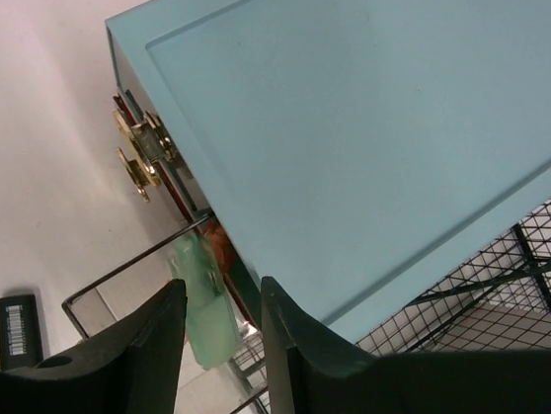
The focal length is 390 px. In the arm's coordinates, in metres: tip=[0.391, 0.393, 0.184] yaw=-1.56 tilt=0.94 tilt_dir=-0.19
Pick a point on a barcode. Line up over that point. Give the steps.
Barcode: pixel (14, 317)
Going straight down, the gripper lands at: (219, 285)
Gap right in the picture ≈ -0.110 m
Gap up in the picture ≈ -0.029 m
Picture right, in the arm's axes = (cos(yaw), sin(yaw)) = (cos(-1.56), sin(-1.56)) = (0.011, -1.000)
Picture up, in the arm's axes = (-sin(yaw), cos(yaw)) = (1.000, 0.011)
Move = gap right * picture right + gap up * picture up = -0.110 * (0.011, -1.000) + (-0.029) * (1.000, 0.011) = (-0.030, 0.110) m
Goal = tip + move = (0.391, 0.393) + (-0.030, 0.110) = (0.361, 0.503) m
Length of the move = sqrt((-0.030)^2 + 0.110^2) = 0.114 m
Lined up already (within 0.02 m)? 0.114 >= 0.02, so no
